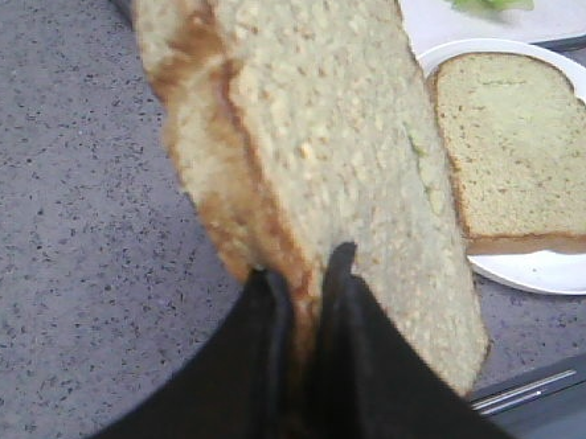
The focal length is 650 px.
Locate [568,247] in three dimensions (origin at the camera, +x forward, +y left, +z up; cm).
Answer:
(36.4, -15.5, -1.6)

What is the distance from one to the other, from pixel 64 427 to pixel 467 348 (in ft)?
0.622

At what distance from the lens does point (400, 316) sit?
15.1 cm

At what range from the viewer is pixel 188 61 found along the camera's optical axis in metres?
0.116

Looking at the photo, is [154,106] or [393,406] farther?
[154,106]

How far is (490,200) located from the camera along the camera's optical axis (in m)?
0.356

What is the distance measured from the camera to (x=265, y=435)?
3.03 inches

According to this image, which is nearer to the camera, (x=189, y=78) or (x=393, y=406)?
(x=393, y=406)

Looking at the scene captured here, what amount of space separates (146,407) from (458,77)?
1.189 ft

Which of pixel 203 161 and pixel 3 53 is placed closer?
pixel 203 161

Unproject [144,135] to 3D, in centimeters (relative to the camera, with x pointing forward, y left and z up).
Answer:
(37.1, 8.5, 4.8)

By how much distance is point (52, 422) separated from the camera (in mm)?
292

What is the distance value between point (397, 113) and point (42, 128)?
0.255 m

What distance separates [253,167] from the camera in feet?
0.373

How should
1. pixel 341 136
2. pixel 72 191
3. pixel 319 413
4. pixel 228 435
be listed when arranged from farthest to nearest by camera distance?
pixel 72 191 > pixel 341 136 > pixel 319 413 > pixel 228 435

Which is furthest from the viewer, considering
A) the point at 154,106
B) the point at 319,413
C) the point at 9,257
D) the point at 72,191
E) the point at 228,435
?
the point at 154,106

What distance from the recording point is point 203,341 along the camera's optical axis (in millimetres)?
318

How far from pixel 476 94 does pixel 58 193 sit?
0.250 m

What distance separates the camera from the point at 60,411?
0.295m

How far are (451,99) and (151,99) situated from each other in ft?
0.593

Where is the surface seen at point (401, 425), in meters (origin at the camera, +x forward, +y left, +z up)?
(0.073, -0.012, -0.022)

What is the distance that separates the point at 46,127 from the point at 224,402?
1.059ft

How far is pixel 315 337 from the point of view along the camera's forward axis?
0.379ft
